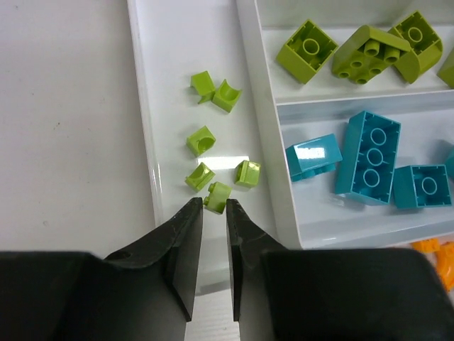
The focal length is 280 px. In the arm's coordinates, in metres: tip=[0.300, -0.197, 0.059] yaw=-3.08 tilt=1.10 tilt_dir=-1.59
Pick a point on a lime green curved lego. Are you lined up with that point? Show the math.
Lime green curved lego: pixel (415, 30)
Going straight down, the gripper lands at: (217, 205)
Error right in the picture: about 0.163 m
Error up in the picture: about 0.145 m
Picture right, in the arm's axes = (cos(yaw), sin(yaw)) = (cos(-3.08), sin(-3.08)) = (-0.998, -0.062)
Picture up, in the arm's axes = (-sin(yaw), cos(yaw)) = (0.062, -0.998)
Move = error right * picture right + error up * picture up = 0.163 * (-0.998, -0.062) + 0.145 * (0.062, -0.998) = (-0.154, -0.155) m
Target = tip + move = (0.300, -0.197) + (-0.154, -0.155) = (0.146, -0.352) m
Distance to move = sqrt((-0.154)^2 + (-0.155)^2) = 0.218 m
Lined up (within 0.02 m)? 0.218 >= 0.02, so no
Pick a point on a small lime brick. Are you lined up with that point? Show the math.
Small lime brick: pixel (248, 170)
Going straight down, the gripper lands at: (217, 205)
Error right in the picture: about 0.025 m
Error up in the picture: about 0.027 m
Picture right, in the arm's axes = (cos(yaw), sin(yaw)) = (cos(-3.08), sin(-3.08)) = (-0.998, -0.062)
Picture up, in the arm's axes = (-sin(yaw), cos(yaw)) = (0.062, -0.998)
Move = error right * picture right + error up * picture up = 0.025 * (-0.998, -0.062) + 0.027 * (0.062, -0.998) = (-0.023, -0.028) m
Target = tip + move = (0.300, -0.197) + (-0.023, -0.028) = (0.277, -0.225) m
Distance to move = sqrt((-0.023)^2 + (-0.028)^2) = 0.036 m
Lined up (within 0.02 m)? 0.036 >= 0.02, so no
